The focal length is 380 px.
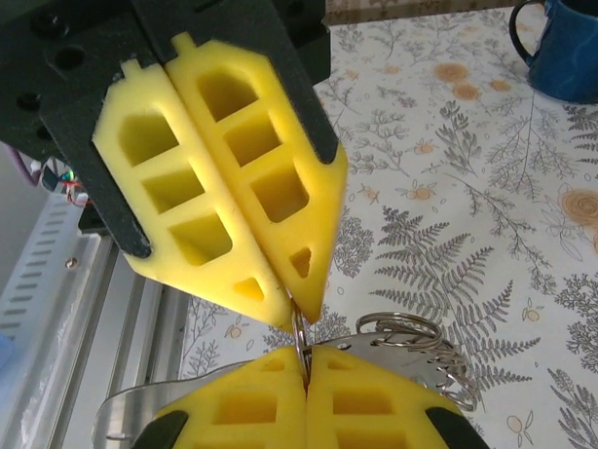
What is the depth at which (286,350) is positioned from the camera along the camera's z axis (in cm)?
8.7

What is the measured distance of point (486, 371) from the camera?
23.6cm

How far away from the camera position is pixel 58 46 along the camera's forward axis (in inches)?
3.10

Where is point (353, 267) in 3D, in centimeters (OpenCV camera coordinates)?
(4.1, 3.3, 29.0)

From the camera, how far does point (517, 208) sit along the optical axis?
309mm

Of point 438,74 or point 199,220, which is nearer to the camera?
point 199,220

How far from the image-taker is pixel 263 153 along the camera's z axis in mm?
86

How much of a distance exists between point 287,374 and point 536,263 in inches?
10.56

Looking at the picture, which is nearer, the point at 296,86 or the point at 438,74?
the point at 296,86

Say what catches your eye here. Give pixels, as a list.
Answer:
- thin grey metal keyring [301, 332]

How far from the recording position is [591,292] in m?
0.260

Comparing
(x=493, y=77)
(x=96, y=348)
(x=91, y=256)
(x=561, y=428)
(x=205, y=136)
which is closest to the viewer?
(x=205, y=136)

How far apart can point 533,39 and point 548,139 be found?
19.1 centimetres

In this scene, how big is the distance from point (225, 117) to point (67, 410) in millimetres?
258

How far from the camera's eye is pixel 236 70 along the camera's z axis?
0.260ft

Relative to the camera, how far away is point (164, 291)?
298 mm

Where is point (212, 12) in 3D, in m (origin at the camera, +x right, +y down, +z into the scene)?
(-0.018, -0.044, 0.078)

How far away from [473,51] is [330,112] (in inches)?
8.13
